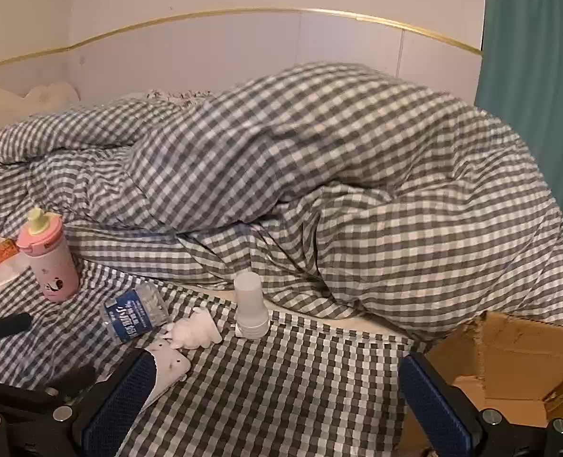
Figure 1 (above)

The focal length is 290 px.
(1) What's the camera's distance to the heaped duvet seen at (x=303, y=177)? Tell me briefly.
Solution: Its depth is about 0.343 m.
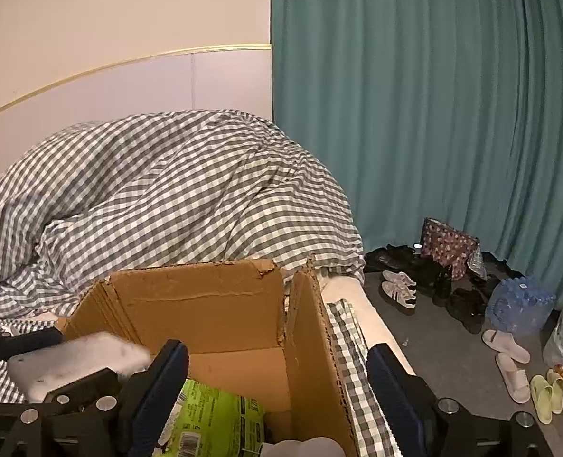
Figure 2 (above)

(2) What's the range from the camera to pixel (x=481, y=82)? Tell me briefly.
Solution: Approximately 1.261 m.
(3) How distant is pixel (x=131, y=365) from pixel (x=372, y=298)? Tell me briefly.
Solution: Around 1.417 m, point to point.
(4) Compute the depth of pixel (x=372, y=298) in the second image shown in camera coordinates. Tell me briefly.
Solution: I'd estimate 1.422 m.
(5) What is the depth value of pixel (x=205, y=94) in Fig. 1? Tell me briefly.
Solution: That's 0.904 m.
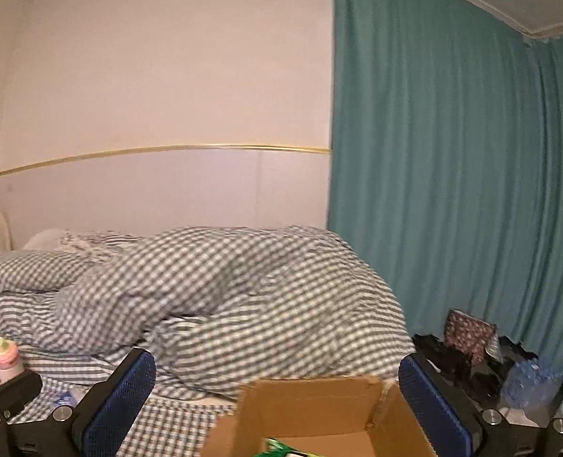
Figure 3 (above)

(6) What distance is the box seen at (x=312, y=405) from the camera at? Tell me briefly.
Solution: It's 0.424 m away.
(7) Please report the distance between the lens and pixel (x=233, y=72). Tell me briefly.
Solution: That's 1.258 m.
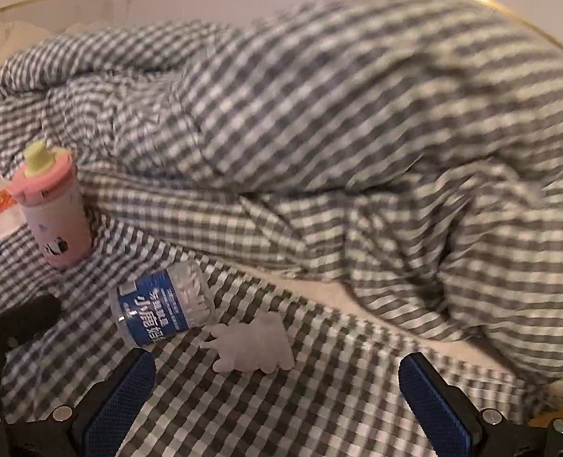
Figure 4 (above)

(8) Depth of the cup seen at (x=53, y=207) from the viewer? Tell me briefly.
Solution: 0.255 m, roughly.
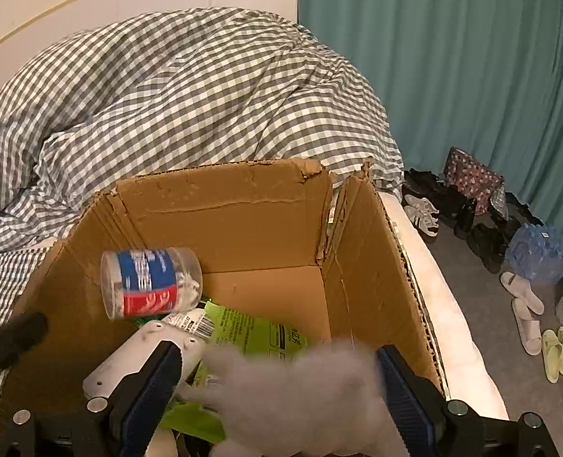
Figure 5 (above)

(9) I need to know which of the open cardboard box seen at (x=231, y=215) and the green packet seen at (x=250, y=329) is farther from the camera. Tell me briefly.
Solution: The open cardboard box, by depth.
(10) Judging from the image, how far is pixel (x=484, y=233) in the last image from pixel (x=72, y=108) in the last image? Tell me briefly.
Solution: approx 1.666 m
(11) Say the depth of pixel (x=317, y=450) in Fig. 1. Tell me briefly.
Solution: Pixel (x=317, y=450) in Fig. 1 sits about 0.239 m away.
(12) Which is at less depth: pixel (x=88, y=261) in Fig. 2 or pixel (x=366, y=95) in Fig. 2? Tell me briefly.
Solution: Pixel (x=88, y=261) in Fig. 2, it seems.
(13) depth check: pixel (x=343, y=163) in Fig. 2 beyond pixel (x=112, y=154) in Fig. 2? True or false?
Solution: true
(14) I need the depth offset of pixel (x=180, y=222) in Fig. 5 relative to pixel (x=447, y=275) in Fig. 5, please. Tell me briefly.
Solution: That's about -0.834 m.
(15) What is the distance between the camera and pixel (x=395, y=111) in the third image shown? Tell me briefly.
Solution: Depth: 1.381 m.
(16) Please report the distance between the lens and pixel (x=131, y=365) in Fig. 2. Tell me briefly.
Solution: Depth: 0.149 m.
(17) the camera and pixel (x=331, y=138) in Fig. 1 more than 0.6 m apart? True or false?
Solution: false
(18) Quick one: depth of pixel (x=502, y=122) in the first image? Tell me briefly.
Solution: Roughly 0.383 m.
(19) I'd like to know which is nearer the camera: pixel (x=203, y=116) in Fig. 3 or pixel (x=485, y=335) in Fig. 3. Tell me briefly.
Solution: Pixel (x=203, y=116) in Fig. 3, I think.
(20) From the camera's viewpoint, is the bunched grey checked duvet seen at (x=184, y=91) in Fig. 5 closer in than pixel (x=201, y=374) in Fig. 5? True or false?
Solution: false
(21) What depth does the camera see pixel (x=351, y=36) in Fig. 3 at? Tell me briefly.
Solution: Roughly 1.279 m from the viewpoint.
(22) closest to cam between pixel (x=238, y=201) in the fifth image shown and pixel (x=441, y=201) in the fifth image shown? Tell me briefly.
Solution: It's pixel (x=238, y=201) in the fifth image shown.
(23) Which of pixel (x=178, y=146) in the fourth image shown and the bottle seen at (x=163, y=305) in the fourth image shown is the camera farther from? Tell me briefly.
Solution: Pixel (x=178, y=146) in the fourth image shown is further away.
